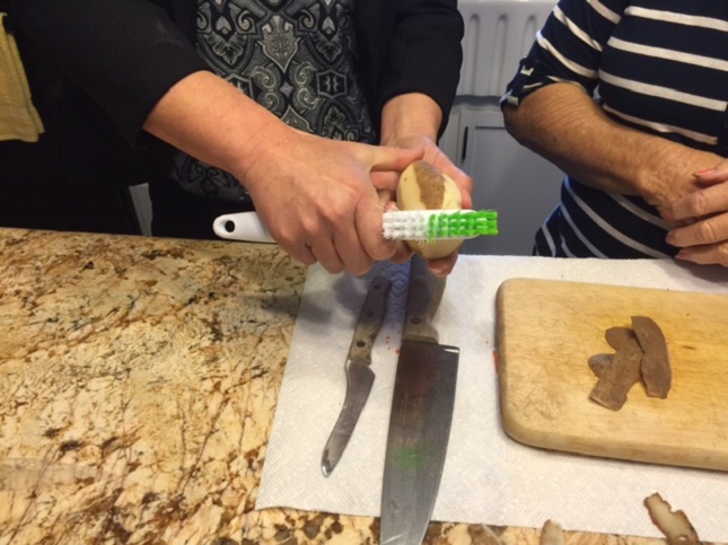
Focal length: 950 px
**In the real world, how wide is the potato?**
My estimate is 54 mm.

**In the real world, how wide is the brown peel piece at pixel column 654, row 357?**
My estimate is 23 mm.

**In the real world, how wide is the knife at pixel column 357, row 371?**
My estimate is 26 mm.

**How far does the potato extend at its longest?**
87 mm or so.

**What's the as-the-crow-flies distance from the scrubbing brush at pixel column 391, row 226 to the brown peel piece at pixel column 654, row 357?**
About 268 mm apart.

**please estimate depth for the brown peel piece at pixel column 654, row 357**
Somewhere near 846 mm.

